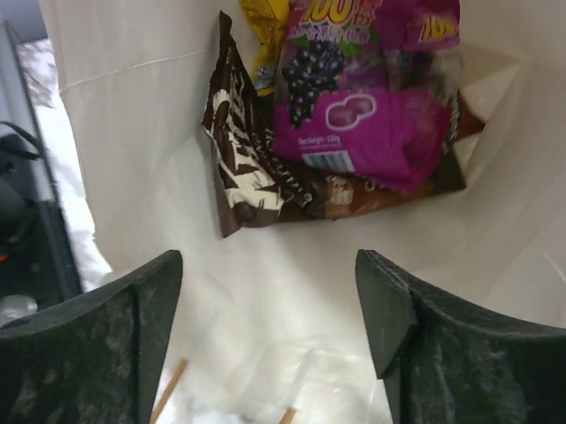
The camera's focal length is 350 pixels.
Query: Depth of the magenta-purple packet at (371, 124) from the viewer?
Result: Estimated at 25.8 cm.
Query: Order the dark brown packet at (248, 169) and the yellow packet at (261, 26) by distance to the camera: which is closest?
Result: The dark brown packet, it seems.
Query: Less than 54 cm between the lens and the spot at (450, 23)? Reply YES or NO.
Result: YES
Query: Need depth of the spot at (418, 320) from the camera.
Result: Depth: 8.5 cm.
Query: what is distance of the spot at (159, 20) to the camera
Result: 19.7 cm or so.
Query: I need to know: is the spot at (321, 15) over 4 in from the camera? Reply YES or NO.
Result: YES
